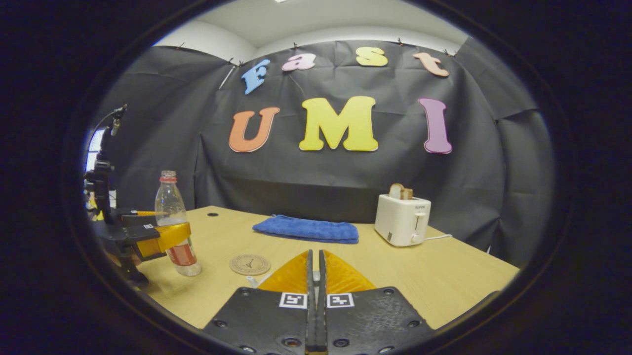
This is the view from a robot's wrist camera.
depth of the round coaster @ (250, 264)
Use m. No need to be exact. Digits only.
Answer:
0.29
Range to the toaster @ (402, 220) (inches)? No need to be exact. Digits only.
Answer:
16
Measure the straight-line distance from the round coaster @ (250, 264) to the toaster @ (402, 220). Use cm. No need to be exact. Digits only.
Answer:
42
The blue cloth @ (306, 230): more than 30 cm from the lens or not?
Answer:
yes
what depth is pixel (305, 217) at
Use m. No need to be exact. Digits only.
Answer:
0.72
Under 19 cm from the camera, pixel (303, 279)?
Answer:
yes
